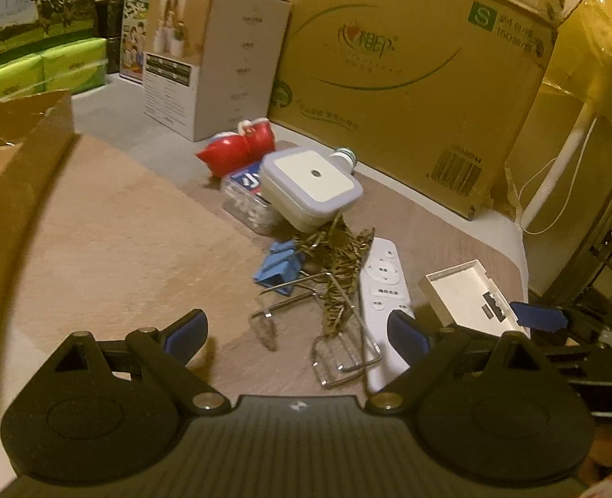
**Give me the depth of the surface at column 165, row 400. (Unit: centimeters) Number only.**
5.7

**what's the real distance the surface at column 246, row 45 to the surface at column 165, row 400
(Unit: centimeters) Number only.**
35.3

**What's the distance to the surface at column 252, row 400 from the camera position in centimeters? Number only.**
6.1

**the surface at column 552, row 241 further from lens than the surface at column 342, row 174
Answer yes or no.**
yes

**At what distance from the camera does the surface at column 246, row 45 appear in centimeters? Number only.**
28.7

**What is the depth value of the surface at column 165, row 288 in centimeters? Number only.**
18.3

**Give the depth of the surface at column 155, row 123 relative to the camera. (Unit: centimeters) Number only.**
33.6

